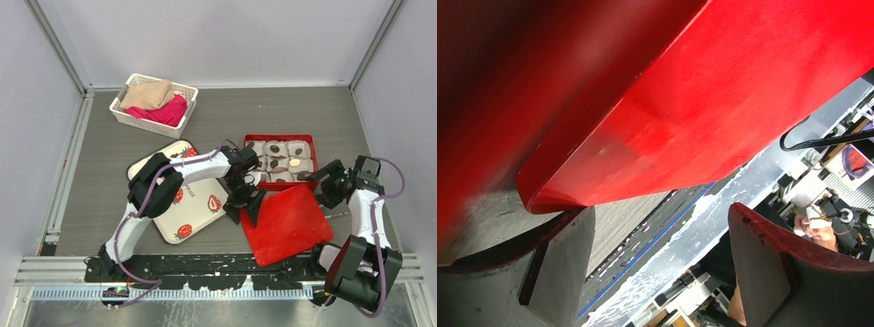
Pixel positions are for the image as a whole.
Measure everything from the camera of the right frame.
How far to the left or right of where the gripper is pointing is the red lid at pixel (731, 102) in cm?

3.1 to the right

How much does the wrist need to advance for the fingertips to be even with the red lid at pixel (731, 102) in cm? Leave out the unit.

1.8

